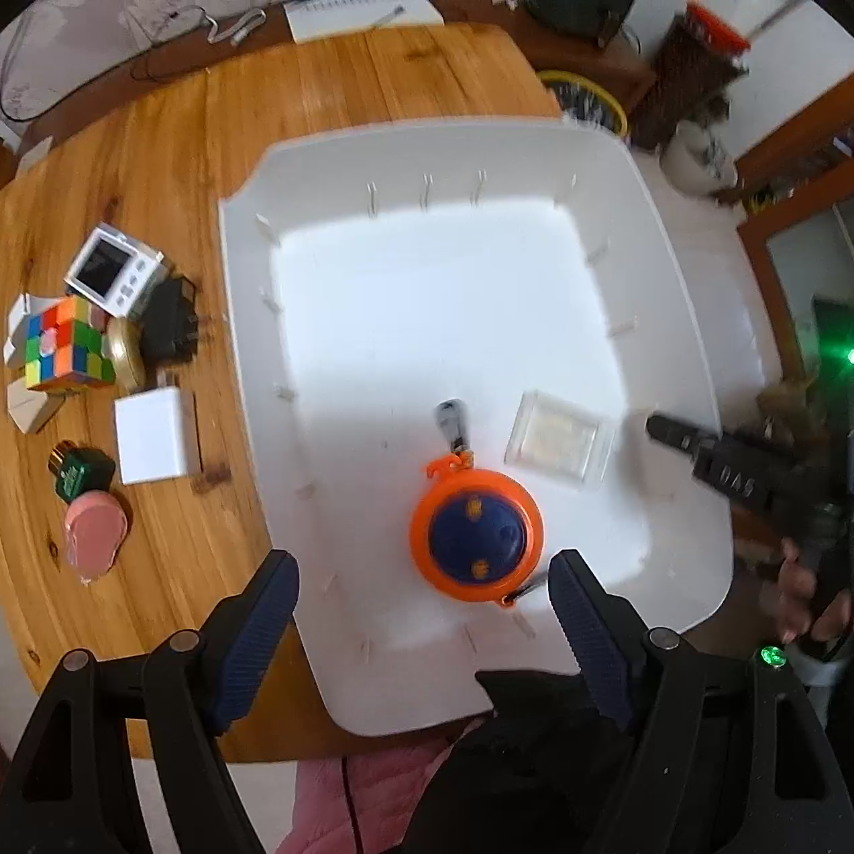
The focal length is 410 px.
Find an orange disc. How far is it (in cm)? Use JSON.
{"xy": [476, 532], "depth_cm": 21.0}
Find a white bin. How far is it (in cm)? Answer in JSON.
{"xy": [683, 322], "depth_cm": 19.4}
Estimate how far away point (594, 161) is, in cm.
20.8
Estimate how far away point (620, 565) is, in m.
0.270
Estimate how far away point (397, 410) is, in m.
0.258
